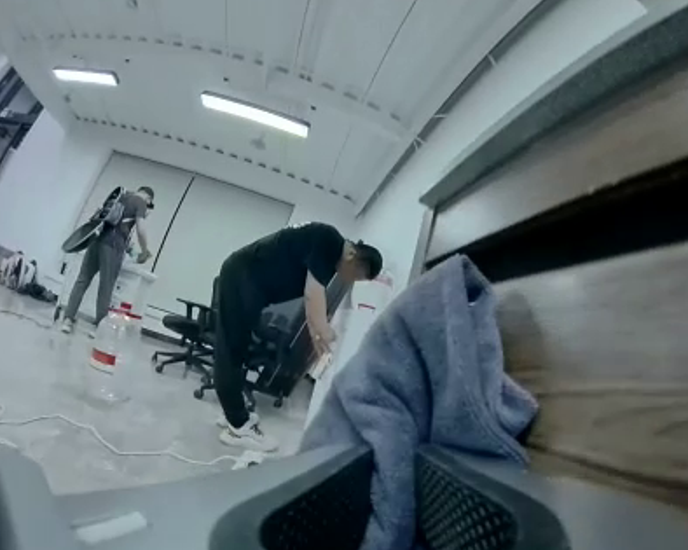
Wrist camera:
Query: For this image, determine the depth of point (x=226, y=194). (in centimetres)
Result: About 371.6 cm.
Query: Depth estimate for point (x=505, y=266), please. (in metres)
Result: About 0.101 m.
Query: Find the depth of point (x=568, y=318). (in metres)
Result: About 0.061 m.
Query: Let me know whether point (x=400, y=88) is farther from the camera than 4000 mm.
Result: No.
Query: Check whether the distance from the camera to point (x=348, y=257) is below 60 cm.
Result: No.
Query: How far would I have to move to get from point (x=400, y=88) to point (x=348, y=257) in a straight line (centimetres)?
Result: About 177.5 cm.
